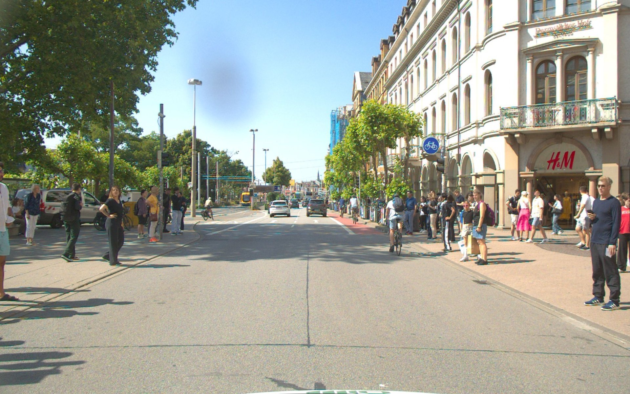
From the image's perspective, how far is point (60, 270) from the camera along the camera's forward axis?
1089cm

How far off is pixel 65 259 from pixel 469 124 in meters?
22.8

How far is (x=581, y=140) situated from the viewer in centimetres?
2343

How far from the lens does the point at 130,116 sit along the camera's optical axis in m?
30.1

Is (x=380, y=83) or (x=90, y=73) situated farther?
(x=380, y=83)

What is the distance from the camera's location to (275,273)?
10.7 meters

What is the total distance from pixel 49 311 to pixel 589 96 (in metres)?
23.0

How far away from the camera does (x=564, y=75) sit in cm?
2410

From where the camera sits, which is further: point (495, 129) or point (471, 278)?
point (495, 129)

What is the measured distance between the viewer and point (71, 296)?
8316 millimetres

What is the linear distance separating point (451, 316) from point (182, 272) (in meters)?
5.91

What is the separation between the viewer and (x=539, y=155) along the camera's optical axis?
2500cm

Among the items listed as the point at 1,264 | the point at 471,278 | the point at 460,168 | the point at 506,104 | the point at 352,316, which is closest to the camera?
the point at 352,316

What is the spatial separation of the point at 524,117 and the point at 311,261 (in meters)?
16.3

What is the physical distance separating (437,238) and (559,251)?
597 centimetres

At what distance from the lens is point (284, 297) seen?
8118mm

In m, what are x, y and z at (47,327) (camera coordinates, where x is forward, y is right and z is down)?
(6.37, -3.28, 1.53)

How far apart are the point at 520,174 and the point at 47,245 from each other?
779 inches

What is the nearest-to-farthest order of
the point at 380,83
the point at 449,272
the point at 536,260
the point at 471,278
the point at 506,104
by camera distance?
the point at 471,278 → the point at 449,272 → the point at 536,260 → the point at 506,104 → the point at 380,83

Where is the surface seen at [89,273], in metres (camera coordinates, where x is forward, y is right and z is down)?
(10.56, -4.59, 1.51)

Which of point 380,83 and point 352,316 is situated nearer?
point 352,316

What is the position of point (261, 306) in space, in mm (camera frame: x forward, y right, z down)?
(7584, -840, 1531)

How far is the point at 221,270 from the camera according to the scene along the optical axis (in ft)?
36.7
